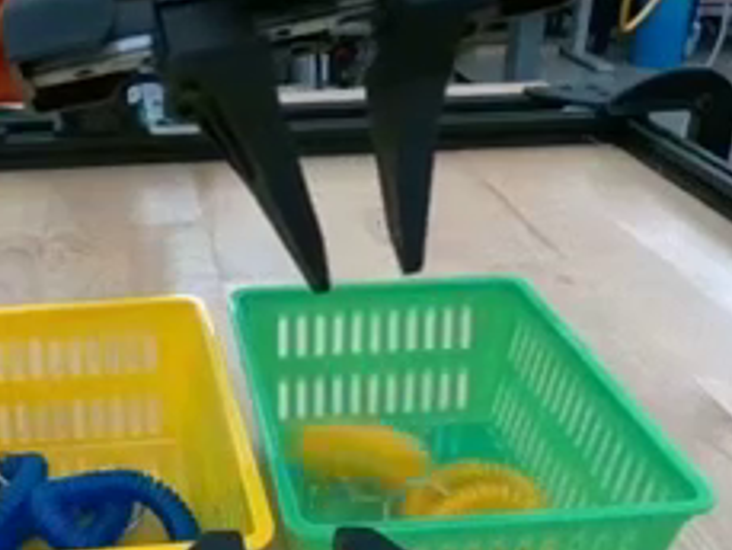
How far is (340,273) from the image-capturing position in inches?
21.44

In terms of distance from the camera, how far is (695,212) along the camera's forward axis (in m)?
0.644

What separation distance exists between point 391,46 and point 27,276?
29.3 cm

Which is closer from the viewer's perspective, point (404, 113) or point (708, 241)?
point (404, 113)

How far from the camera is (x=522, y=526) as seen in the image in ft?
0.855

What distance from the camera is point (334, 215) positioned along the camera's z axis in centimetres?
61.8

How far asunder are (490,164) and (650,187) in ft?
0.326

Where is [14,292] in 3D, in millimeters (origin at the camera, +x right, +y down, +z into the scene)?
(-176, 8, 503)

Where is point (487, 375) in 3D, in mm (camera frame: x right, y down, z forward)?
(44, 38, 400)

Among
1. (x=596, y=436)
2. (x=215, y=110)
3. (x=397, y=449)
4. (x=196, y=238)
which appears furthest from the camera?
(x=196, y=238)

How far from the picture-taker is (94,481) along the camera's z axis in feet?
1.014

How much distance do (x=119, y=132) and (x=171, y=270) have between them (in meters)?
0.201

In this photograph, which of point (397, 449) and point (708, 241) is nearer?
point (397, 449)

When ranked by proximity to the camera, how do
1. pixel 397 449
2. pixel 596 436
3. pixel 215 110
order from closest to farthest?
pixel 215 110 < pixel 596 436 < pixel 397 449

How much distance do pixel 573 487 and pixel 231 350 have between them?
0.570 feet

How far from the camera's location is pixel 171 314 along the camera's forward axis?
36.4 cm

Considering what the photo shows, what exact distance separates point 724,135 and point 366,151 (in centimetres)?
25.7

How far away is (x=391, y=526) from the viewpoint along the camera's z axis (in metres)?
0.255

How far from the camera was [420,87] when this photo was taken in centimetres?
30.2

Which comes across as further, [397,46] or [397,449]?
[397,449]

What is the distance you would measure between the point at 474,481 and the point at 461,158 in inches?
16.22

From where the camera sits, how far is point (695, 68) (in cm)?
77.7

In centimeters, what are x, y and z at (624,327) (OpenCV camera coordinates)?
(11.4, 2.6, 49.8)
